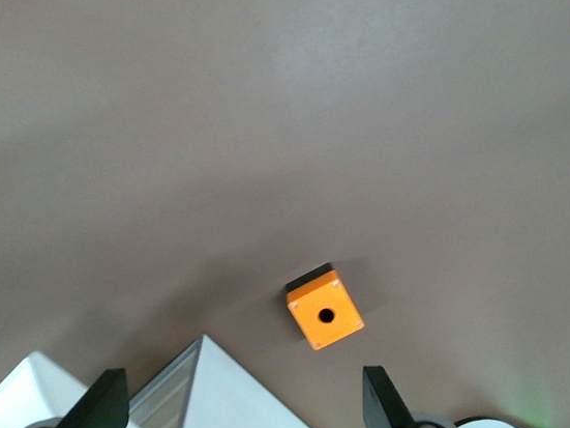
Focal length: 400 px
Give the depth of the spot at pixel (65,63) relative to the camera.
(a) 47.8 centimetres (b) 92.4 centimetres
a

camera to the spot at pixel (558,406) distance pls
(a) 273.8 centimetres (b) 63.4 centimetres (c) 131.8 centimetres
b

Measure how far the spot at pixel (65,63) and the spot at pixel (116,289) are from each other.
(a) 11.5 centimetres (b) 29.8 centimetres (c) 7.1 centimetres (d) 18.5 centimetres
b

